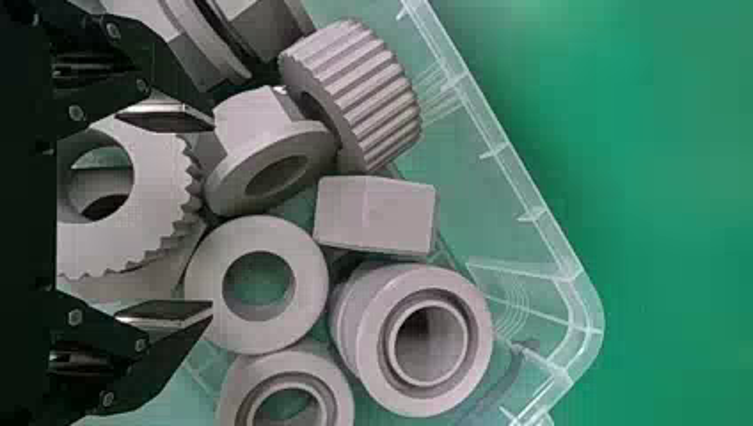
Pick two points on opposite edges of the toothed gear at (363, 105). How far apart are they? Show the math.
Physical size ≈ 9.3 cm
Opposite edges: (316, 34), (396, 155)
Size in the image = √((396 - 316)² + (155 - 34)²) = 145 px
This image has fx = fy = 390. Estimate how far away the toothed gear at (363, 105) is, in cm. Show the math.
Distance = focal length · physical size / size in the image = 390 · 9.3 / 145 = 25.0 cm
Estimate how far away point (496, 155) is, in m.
0.230
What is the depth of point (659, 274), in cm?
45.3
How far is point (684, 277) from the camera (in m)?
0.464
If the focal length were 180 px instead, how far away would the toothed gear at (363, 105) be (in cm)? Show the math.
Distance = focal length · physical size / size in the image = 180 · 9.3 / 145 = 11.5 cm
